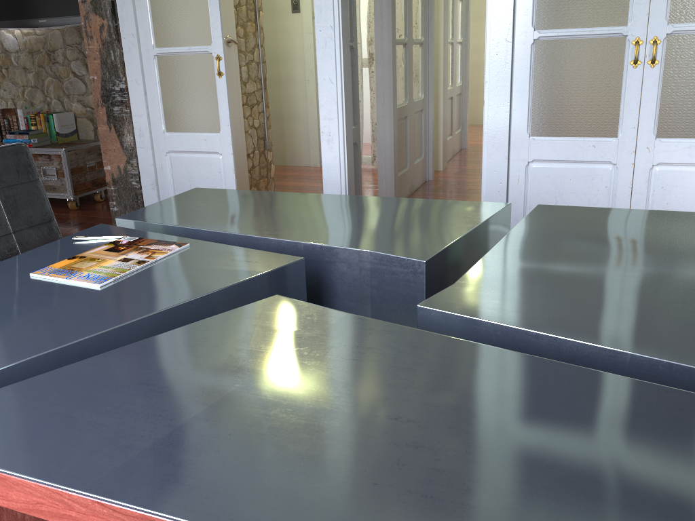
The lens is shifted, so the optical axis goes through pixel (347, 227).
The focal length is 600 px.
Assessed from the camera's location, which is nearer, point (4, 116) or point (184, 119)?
point (184, 119)

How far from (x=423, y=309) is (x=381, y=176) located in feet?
10.2

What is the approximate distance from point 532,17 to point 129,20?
2.06m

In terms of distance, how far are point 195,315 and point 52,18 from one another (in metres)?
4.38

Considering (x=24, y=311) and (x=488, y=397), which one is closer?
(x=488, y=397)

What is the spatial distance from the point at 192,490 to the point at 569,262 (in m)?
0.97

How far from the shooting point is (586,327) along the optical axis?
1.04 meters

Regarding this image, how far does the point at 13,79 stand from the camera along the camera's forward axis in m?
5.23

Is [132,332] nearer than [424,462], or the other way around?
[424,462]

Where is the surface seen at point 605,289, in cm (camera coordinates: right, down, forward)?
(51, 12, 119)

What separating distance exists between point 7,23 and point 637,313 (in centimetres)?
532

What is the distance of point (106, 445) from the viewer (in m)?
0.77

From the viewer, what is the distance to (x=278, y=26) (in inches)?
233

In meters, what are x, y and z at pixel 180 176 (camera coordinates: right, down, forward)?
(-0.94, -0.28, 3.39)

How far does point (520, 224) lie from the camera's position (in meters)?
1.64

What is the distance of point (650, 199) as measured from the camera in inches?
101

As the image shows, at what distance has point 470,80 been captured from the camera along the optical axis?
349 inches

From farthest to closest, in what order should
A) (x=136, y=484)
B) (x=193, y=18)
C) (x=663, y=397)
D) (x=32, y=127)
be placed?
(x=32, y=127) > (x=193, y=18) > (x=663, y=397) > (x=136, y=484)

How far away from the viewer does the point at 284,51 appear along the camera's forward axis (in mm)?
5964

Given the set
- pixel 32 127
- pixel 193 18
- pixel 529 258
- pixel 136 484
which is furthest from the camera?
pixel 32 127

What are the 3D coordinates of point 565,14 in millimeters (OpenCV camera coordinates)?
(905, -881, 2493)

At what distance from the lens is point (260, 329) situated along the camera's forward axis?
3.54 ft

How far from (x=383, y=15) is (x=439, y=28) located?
1641mm
